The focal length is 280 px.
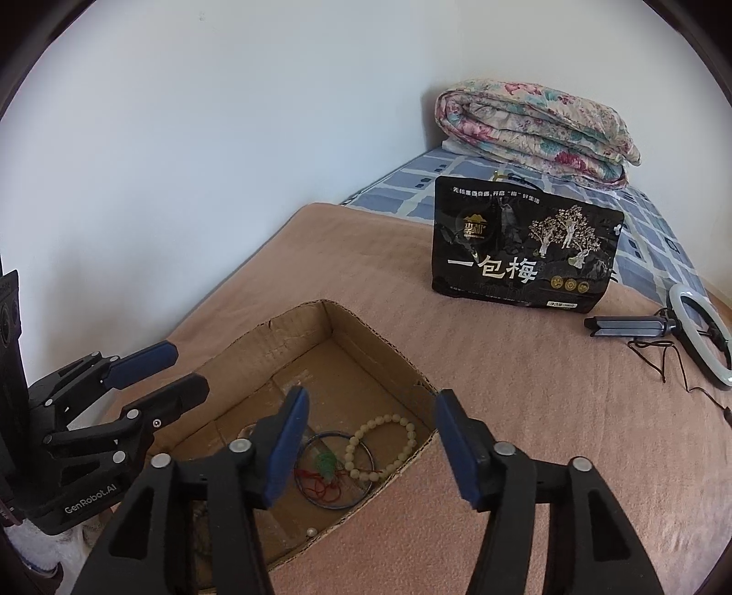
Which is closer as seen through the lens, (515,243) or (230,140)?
(515,243)

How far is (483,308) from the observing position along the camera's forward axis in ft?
1.09

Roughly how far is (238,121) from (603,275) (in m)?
0.56

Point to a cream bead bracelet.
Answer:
(380, 446)

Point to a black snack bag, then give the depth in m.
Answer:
[526, 247], 0.281 m

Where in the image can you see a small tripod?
(700, 334)

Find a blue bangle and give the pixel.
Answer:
(336, 472)

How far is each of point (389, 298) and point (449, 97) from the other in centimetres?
82.2

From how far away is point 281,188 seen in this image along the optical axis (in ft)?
1.52

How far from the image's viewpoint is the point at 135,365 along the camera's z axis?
136 millimetres

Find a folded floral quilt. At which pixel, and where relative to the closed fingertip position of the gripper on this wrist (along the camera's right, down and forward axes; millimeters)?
(535, 128), offset (552, -660, 519)

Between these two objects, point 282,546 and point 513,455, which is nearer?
point 513,455

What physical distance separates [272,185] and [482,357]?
1.428ft

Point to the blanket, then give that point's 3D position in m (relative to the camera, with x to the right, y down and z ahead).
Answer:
(526, 412), at (0.155, 0.092, 0.233)

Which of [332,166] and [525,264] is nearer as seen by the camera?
[525,264]

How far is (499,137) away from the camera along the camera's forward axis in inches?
28.64

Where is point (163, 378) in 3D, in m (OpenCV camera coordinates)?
(-0.268, 0.078, 0.292)

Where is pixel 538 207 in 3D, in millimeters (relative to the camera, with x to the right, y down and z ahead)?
(184, -119, 247)

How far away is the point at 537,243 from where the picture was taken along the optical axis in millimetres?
274

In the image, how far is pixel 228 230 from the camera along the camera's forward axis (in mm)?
402

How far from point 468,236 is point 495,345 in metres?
0.13

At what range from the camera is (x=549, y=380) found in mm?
253

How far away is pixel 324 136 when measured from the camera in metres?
0.49
